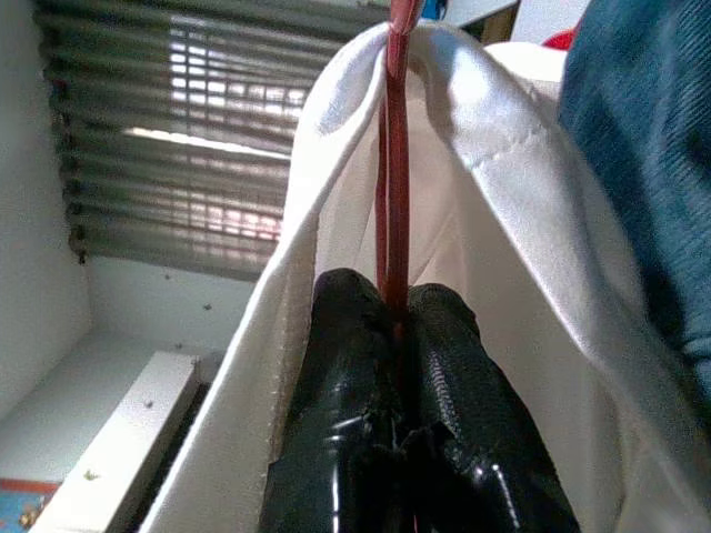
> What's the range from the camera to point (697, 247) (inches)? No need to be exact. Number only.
4
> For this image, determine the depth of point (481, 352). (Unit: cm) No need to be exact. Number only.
7
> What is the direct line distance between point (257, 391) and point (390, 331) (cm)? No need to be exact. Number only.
2
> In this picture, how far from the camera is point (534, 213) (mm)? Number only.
88
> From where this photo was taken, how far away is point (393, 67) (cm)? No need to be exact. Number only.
9
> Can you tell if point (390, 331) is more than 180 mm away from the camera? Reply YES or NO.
NO
